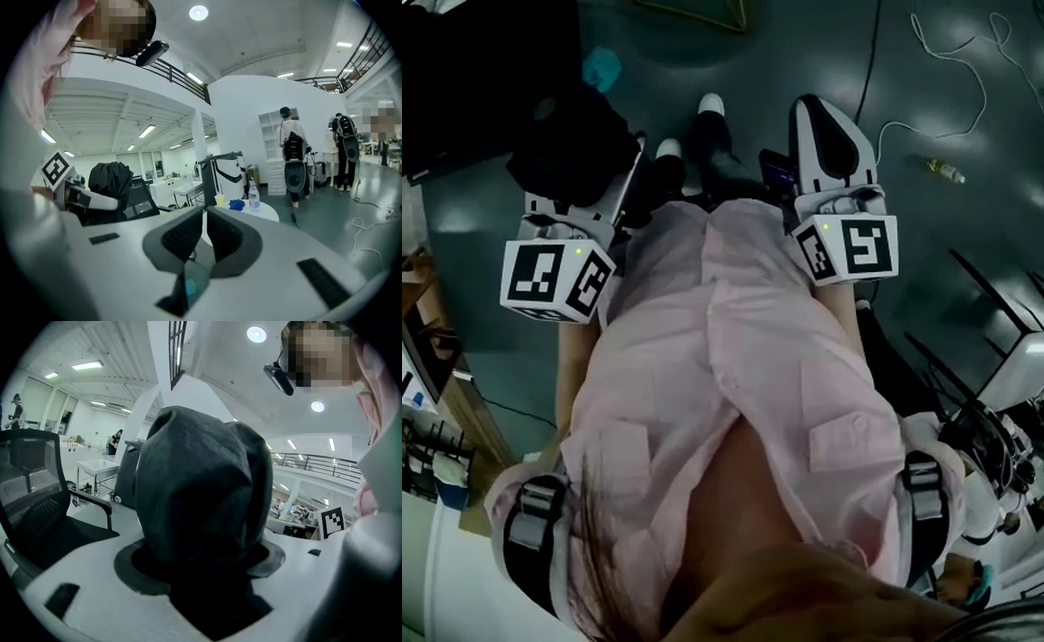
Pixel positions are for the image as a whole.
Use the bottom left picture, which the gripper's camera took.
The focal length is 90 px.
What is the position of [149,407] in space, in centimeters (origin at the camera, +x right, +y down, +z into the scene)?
(-107.0, -155.5, 155.6)

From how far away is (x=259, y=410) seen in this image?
15.712 ft

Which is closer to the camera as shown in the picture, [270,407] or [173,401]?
[173,401]

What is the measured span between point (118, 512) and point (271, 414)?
8192mm

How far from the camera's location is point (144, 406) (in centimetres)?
139.6

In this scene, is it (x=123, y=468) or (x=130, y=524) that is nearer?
(x=130, y=524)

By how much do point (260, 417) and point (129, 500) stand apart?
27.126 feet

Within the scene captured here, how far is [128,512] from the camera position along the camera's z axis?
4.016 feet

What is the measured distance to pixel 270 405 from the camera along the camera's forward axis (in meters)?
3.954

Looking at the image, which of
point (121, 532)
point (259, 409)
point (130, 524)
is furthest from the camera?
point (259, 409)

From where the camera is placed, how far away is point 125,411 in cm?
322.1

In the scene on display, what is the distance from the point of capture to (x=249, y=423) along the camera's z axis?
6.554 m

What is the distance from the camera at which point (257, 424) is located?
6158 mm

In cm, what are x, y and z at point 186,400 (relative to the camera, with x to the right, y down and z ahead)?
(-41.2, -240.1, 233.0)

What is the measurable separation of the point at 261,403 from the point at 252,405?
62.3 cm

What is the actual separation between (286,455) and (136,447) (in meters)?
7.469

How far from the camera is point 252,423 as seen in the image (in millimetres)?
6327

